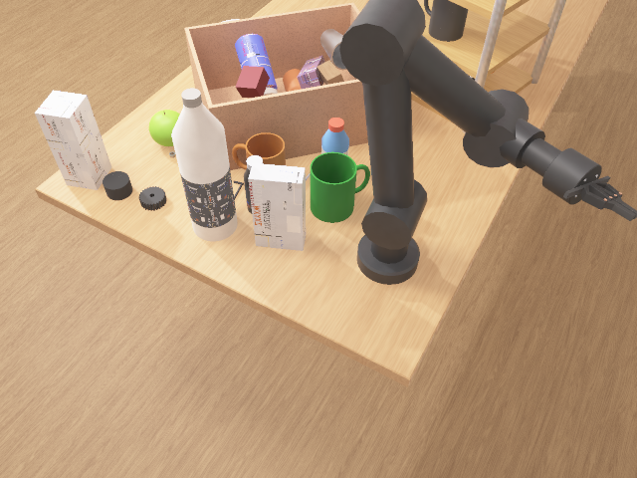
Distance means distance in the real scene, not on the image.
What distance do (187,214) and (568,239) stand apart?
1630 mm

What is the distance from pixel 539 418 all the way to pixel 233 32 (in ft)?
4.64

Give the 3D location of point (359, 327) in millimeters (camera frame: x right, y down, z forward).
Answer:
(71, 152, 1022)

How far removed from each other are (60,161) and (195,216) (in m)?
0.32

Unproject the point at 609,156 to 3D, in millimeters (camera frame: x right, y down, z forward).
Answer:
(1266, -357, 2570)

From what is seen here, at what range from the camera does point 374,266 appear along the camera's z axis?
3.490 ft

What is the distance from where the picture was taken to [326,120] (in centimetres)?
124.8

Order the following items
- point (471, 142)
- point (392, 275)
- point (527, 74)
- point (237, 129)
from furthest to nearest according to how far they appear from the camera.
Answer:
point (527, 74), point (237, 129), point (392, 275), point (471, 142)

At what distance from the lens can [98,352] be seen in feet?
6.34

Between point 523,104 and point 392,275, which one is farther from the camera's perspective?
point 392,275

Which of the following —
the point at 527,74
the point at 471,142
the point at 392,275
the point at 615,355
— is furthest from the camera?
the point at 615,355

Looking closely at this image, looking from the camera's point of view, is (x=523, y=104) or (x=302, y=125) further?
(x=302, y=125)

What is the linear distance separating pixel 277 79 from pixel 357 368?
0.95 metres

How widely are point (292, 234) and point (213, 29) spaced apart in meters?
0.56

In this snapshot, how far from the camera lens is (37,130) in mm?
2641

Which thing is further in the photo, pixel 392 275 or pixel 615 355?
pixel 615 355

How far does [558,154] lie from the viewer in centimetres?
86.9

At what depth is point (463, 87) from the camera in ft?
2.78

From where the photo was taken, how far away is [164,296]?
81.77 inches

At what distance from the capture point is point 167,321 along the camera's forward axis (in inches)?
79.20

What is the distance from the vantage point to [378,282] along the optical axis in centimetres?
107.7

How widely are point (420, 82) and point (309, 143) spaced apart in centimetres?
49.6

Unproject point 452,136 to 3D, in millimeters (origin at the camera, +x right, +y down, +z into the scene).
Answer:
(306, -233, 1349)
